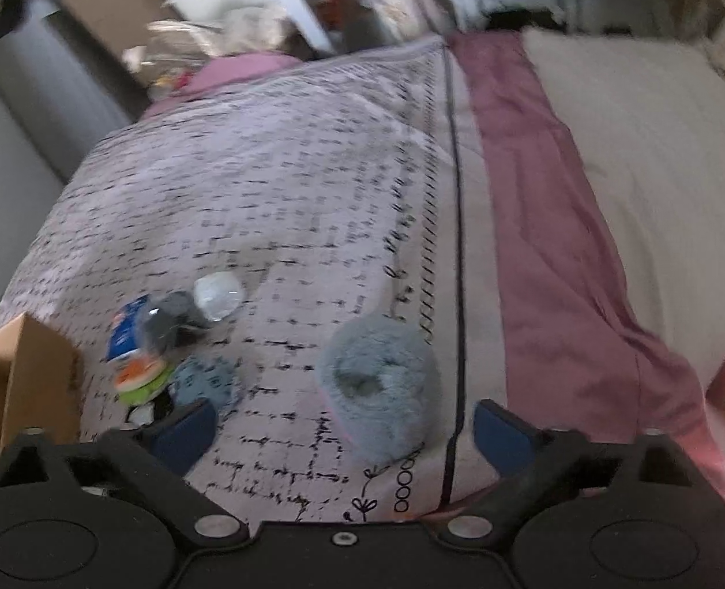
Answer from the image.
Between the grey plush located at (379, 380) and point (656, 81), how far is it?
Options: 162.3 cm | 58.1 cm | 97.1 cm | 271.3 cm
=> 58.1 cm
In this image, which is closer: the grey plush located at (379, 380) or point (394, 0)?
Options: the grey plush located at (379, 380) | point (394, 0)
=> the grey plush located at (379, 380)
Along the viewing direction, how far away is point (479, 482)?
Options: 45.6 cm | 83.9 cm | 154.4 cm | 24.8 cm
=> 24.8 cm
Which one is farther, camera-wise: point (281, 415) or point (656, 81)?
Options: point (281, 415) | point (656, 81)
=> point (656, 81)
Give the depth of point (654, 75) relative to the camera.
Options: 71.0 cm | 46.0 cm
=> 46.0 cm
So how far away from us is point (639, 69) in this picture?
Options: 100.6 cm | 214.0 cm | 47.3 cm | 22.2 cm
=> 47.3 cm
